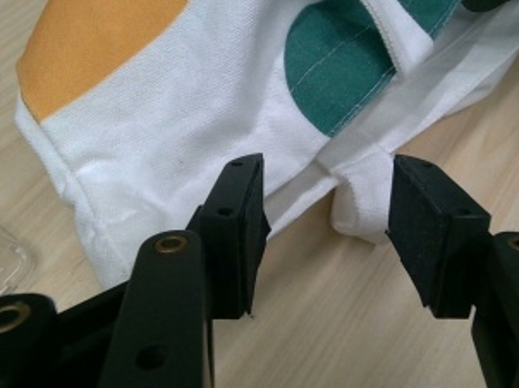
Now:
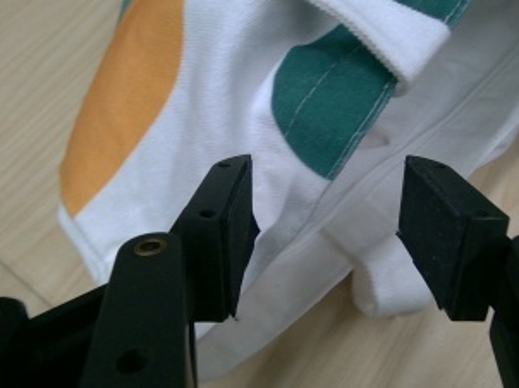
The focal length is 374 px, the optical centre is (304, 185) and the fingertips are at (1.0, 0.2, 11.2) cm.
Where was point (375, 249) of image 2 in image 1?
[358, 164]
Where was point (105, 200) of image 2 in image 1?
[83, 108]
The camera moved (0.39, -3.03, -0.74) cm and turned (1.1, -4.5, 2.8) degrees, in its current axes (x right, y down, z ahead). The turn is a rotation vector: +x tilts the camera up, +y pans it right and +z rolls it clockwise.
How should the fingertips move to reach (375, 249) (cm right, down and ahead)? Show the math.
In image 1: (358, 164)
Lens distortion: small
Without the rotation = (358, 164) rotated by (-1.1, 4.5, -2.8) degrees = (387, 168)
Disparity in y = 168 - 249 = -81 px
Pixels from centre = 168 - 185 = -17 px
Depth = (focal length * move down - pixels from centre * move ahead) / disparity = (374 * (-3.03) - (-17) * (-0.74)) / (-81) = (-1133.22 - 12.58) / (-81) = -1145.8 / (-81) = 14.1 cm
Right of the camera = (x - centre x) * depth / focal length = (375 - 304) * 14.1 / 374 = 2.7 cm
Down from the camera = (y - centre y) * depth / focal length = (249 - 185) * 14.1 / 374 = 2.4 cm
Offset = (right, down, depth) - fingertips = (2.7, 2.4, 14.1) - (1.0, 0.2, 11.2) = (1.7, 2.2, 2.9) cm
If I closed now, would that point be between the fingertips? no
